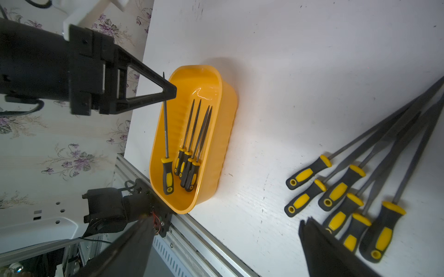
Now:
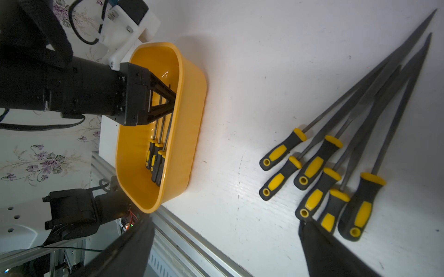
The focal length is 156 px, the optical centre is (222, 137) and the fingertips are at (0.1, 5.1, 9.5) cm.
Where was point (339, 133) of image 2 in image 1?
[362, 164]
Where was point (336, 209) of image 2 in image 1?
[358, 231]
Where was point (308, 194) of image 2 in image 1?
[331, 216]
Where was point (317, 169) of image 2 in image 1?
[341, 194]
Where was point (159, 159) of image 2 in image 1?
[188, 166]
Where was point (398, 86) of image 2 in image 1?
[417, 130]
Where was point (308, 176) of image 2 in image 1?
[332, 199]
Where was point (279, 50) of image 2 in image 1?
[308, 84]
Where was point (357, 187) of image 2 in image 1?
[378, 214]
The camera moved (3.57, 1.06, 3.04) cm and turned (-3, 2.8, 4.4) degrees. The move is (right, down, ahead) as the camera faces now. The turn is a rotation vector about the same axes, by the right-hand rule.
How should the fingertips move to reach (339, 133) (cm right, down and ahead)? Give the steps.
Same point in image 1: (362, 164)
Lens distortion: small, but non-square pixels can throw off triangulation
Estimated depth ≈ 15.7 cm
Right of the camera = (x - centre x) × depth / focal length = (339 - 222) × 15.7 / 156 = 11.8 cm
Down from the camera = (y - centre y) × depth / focal length = (133 - 137) × 15.7 / 156 = -0.4 cm
From the fingertips = (right, down, depth) - fingertips = (11.8, -0.4, 15.7) - (0.1, 5.1, 9.5) = (11.7, -5.5, 6.2) cm
If I closed now, would that point be between the fingertips? no
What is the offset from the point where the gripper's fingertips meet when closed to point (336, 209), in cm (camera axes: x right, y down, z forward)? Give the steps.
Same point in image 1: (358, 231)
Lens distortion: small
Corrected for the turn = (358, 231) rotated by (3, -2.8, -4.4) degrees = (348, 207)
Disparity in x = 348 - 336 = 12 px
Pixels from centre = 348 - 222 = 126 px
Depth = (focal length × move right - pixels from centre × move ahead) / disparity = (156 × 3.57 - 126 × 3.04) / 12 = (556.92 - 383.04) / 12 = 173.88 / 12 = 14.5 cm
Right of the camera ≈ 10.6 cm
Down from the camera ≈ 6.2 cm
From the fingertips = (right, down, depth) - fingertips = (10.6, 6.2, 14.5) - (0.1, 5.1, 9.5) = (10.5, 1.1, 5.0) cm
If I closed now, would that point be between the fingertips? no
